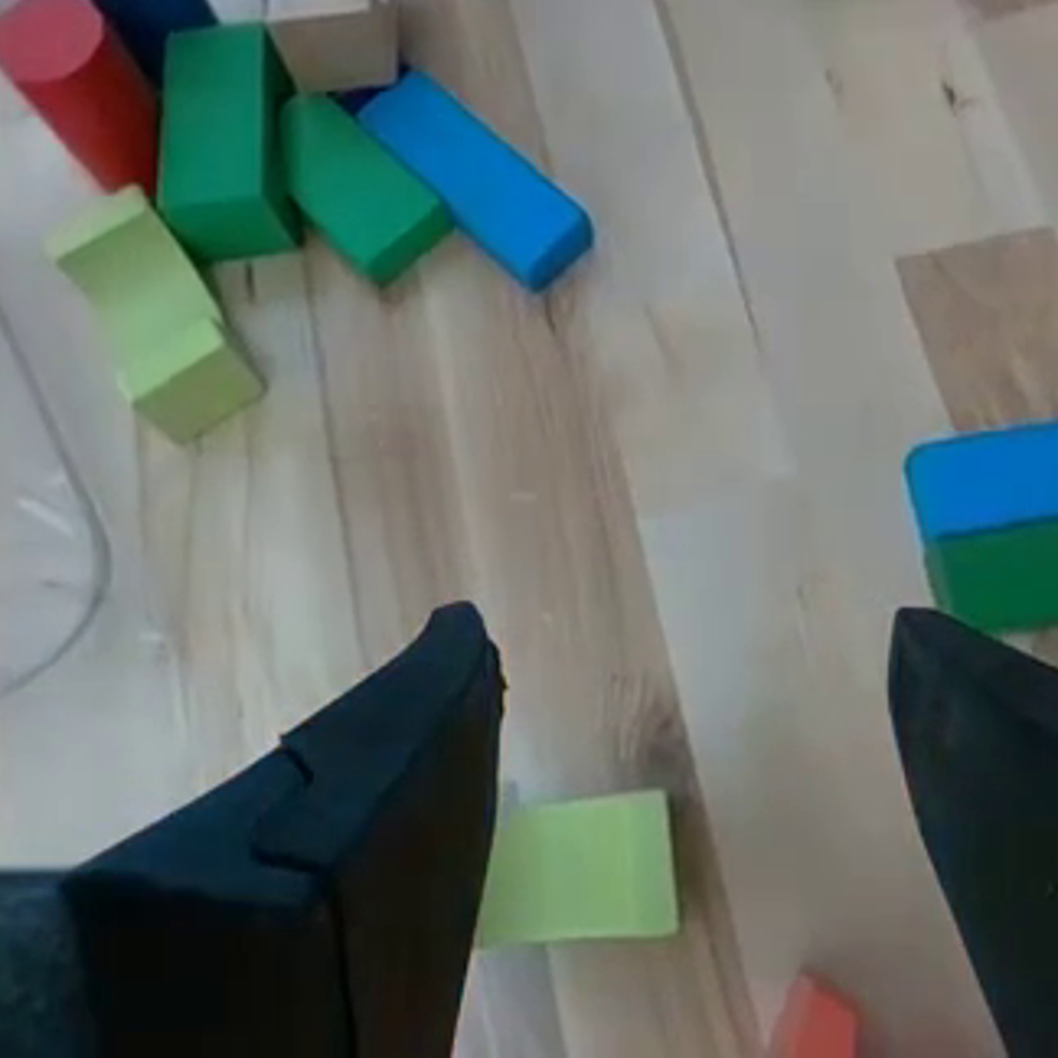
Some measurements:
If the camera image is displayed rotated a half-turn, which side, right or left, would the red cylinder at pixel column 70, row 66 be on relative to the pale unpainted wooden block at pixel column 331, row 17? right
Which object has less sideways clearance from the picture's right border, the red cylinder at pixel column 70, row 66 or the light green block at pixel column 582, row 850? the light green block
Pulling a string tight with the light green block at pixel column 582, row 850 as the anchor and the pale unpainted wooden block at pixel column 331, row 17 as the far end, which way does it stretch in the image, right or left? left
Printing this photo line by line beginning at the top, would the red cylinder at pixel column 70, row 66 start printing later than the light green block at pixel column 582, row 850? no
